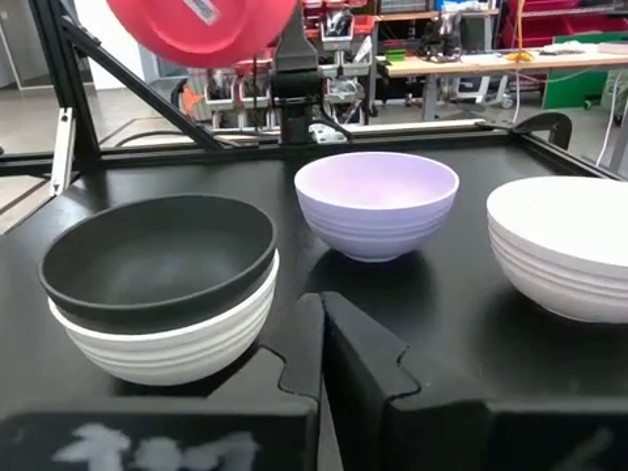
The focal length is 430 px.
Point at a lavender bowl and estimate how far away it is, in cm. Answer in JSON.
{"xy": [376, 195], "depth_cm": 45.1}
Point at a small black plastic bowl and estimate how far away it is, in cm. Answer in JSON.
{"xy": [149, 268], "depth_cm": 32.7}
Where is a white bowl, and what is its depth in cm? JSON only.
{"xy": [592, 234], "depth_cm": 35.4}
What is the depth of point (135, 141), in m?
0.815
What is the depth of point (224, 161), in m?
0.683
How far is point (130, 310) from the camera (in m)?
0.214
